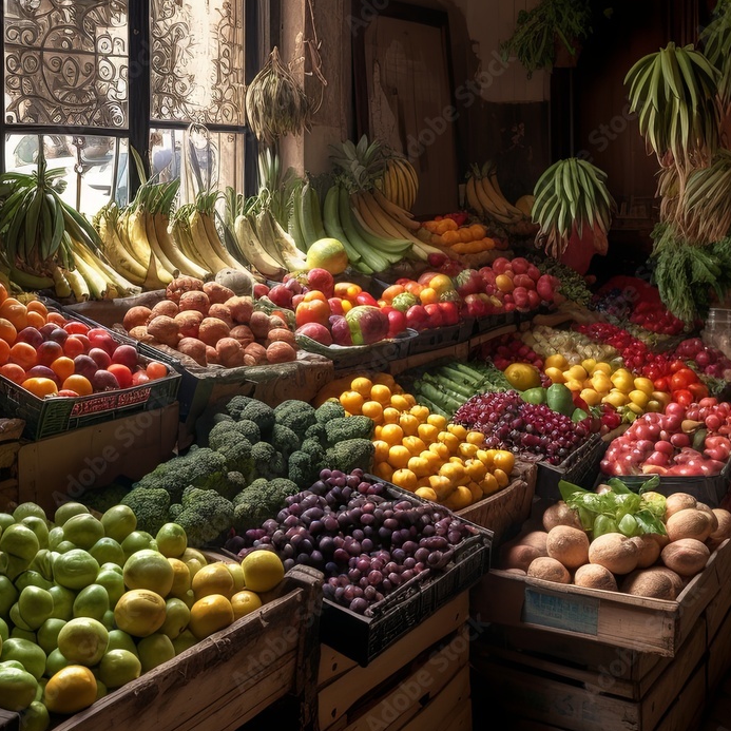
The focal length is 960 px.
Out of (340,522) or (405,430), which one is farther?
(405,430)

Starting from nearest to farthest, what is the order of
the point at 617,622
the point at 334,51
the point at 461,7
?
the point at 617,622 → the point at 334,51 → the point at 461,7

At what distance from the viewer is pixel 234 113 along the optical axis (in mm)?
4840

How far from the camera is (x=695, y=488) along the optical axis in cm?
349

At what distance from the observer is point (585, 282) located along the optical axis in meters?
5.73

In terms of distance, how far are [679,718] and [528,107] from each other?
4457 millimetres

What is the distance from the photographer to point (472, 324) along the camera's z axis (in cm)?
441

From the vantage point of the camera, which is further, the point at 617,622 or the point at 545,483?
the point at 545,483

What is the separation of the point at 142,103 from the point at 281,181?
0.92 metres

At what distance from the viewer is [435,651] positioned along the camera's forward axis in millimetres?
2733

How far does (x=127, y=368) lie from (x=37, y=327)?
0.31 m

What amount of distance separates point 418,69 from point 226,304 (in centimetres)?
310

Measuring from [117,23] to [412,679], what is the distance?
3036 mm

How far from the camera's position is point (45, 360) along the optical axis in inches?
110

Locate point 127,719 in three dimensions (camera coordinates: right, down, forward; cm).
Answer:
(-45, 66, 182)

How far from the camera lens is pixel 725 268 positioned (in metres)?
4.89

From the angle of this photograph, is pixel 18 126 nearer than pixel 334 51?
Yes

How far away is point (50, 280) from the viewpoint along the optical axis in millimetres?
3349

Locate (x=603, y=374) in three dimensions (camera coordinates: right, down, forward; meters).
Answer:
(1.08, 0.04, 4.40)

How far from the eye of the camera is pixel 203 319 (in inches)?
133

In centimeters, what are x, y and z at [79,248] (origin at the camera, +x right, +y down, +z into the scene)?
(-109, -45, 363)

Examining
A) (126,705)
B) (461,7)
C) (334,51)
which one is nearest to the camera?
(126,705)

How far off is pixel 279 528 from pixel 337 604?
0.96 ft
